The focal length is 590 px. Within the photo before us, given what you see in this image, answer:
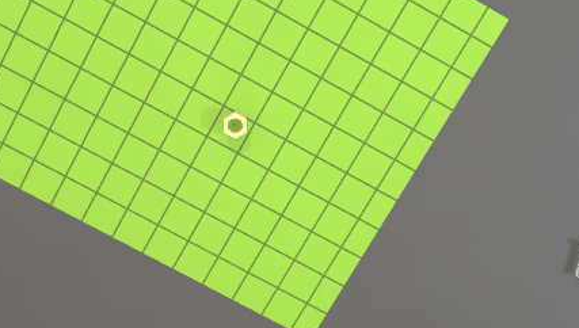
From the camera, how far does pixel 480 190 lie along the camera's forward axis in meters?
0.451

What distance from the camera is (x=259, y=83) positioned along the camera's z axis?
1.381 ft

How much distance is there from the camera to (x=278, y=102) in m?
0.425

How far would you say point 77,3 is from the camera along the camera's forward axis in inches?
15.69

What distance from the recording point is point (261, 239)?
1.469 ft

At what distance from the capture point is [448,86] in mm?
431

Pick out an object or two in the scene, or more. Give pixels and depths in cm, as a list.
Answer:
- nut [231, 132]: 41.9 cm
